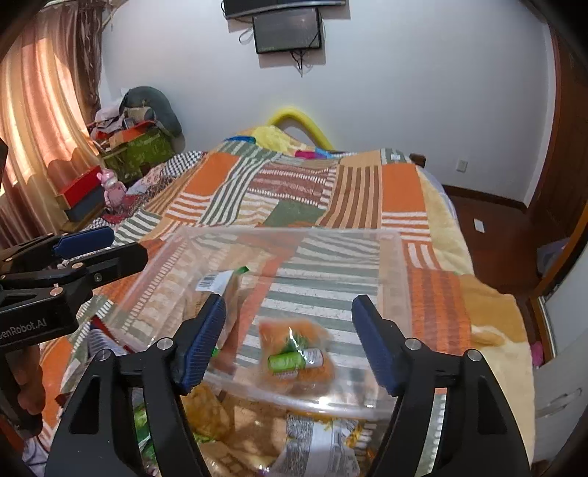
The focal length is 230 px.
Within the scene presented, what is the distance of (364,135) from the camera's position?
4.309 ft

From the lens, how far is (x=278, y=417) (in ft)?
0.489

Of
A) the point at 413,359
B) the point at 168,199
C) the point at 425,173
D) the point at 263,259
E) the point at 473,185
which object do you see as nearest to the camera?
the point at 413,359

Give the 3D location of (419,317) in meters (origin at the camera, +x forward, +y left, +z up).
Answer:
(0.189, -0.130, -0.073)

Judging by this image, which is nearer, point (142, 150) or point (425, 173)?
point (425, 173)

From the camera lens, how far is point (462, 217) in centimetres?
118.5

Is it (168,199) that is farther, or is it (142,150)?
(142,150)

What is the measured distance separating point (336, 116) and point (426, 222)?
116.9cm

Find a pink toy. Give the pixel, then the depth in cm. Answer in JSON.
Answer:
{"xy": [114, 187], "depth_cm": 83.9}

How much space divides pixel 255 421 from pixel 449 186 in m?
1.835

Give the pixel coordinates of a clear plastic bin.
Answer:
(389, 271)

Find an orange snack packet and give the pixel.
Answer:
(298,355)

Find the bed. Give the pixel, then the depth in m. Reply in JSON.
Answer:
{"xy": [440, 306], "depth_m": 0.188}

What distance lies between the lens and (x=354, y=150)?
1.402m

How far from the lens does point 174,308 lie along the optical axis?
0.262 meters

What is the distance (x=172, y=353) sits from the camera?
0.223ft

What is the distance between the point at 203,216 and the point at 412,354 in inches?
21.54

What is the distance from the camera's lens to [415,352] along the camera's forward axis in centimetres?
6.6

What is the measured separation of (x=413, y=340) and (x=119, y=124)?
1.947 m

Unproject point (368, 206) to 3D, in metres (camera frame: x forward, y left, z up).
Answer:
(0.476, -0.180, 0.083)

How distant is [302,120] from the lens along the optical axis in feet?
4.281
